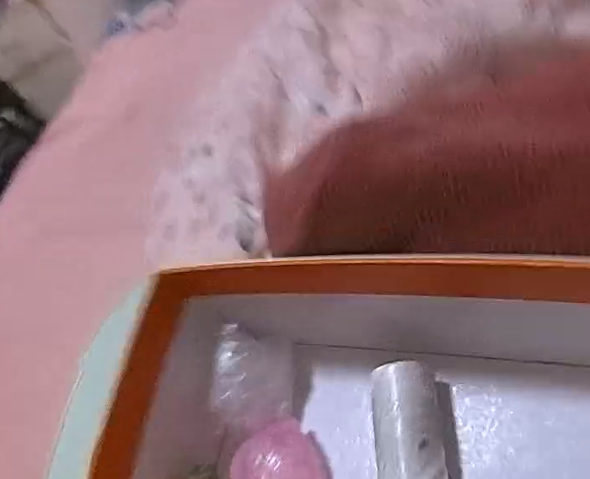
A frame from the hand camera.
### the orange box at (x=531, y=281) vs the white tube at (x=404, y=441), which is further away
The white tube.

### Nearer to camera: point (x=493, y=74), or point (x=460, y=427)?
Point (x=460, y=427).

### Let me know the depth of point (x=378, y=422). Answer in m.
0.158 m.

